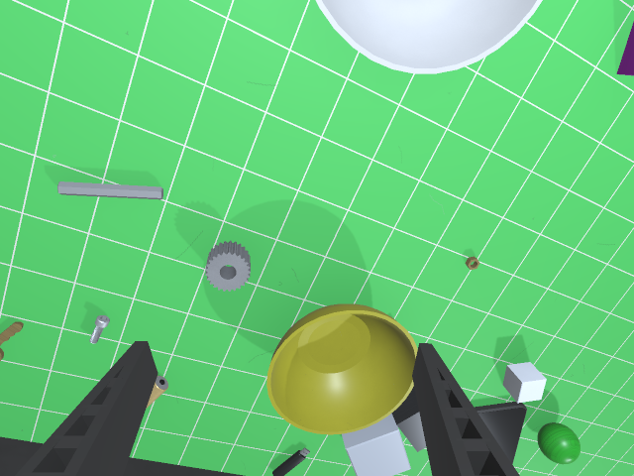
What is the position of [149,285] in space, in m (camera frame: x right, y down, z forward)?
(-0.129, 0.036, 0.307)

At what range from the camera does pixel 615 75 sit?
0.992ft

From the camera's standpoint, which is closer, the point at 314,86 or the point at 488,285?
the point at 314,86

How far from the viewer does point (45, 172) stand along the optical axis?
0.265 metres

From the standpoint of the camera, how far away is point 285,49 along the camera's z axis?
259mm

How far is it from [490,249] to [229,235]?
220mm

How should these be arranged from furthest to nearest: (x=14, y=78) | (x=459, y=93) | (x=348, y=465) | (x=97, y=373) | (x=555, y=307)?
(x=348, y=465), (x=555, y=307), (x=97, y=373), (x=459, y=93), (x=14, y=78)

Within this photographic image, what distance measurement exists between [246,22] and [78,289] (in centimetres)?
22.4

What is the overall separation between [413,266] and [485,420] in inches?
8.07

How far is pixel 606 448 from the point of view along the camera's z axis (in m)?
0.481

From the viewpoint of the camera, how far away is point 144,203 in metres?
0.283

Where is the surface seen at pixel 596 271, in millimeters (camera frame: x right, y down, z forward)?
(260, 31, 373)

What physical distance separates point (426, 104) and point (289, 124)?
9.9 centimetres

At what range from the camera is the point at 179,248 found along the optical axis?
0.984 ft

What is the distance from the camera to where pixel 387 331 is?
338 mm

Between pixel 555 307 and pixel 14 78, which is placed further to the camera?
pixel 555 307

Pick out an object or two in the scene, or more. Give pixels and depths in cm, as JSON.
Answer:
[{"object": "block", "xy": [376, 449], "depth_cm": 35.0}, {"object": "nut", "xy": [474, 265], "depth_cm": 34.5}, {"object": "bowl", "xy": [341, 369], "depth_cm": 36.3}, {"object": "bolt", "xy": [99, 327], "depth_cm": 30.6}, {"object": "gear", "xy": [228, 273], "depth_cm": 30.2}, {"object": "plug", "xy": [291, 462], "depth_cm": 39.5}]

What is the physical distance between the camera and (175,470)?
2.403 feet
